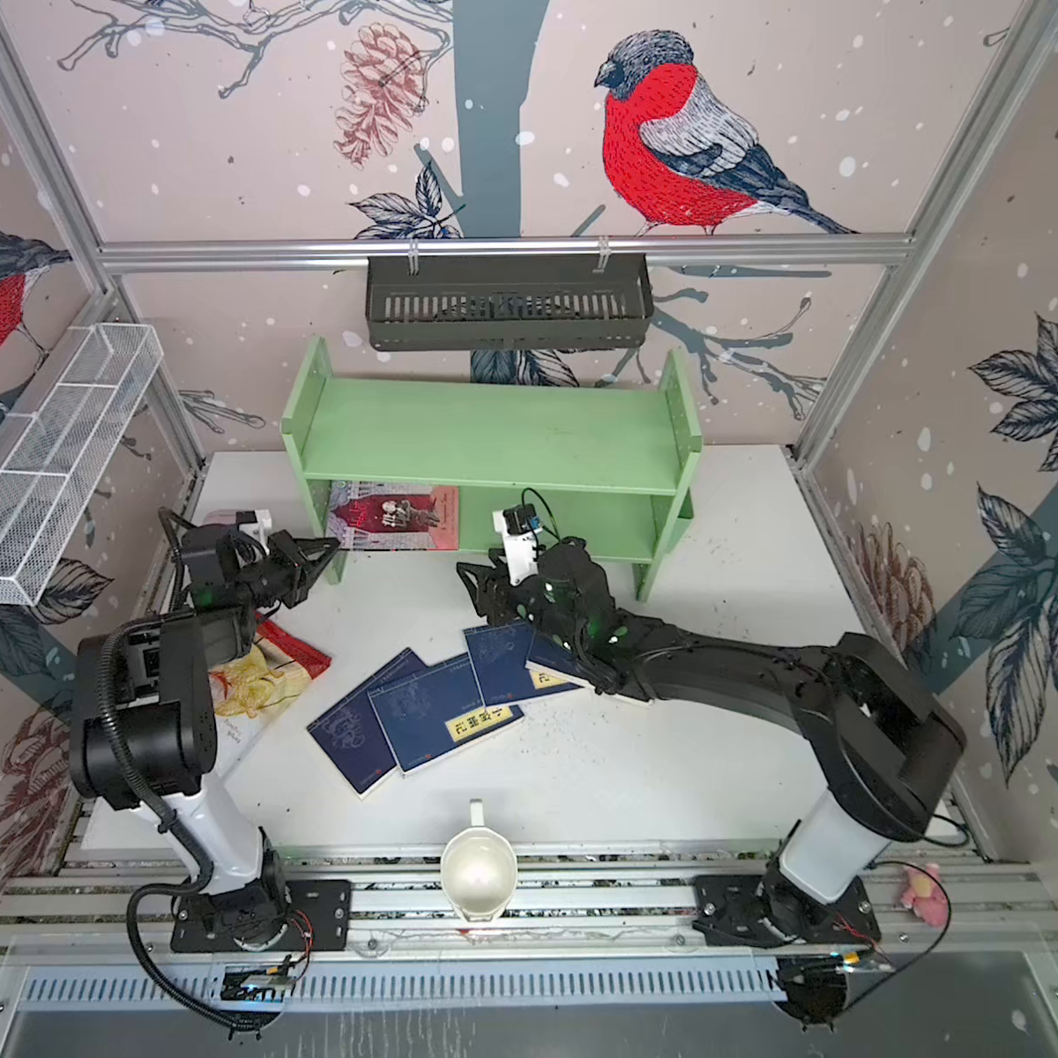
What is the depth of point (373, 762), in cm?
84.8
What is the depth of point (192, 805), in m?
0.53
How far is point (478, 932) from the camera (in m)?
0.74
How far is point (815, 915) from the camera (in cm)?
64.1
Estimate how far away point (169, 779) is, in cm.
48.6
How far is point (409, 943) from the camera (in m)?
0.73
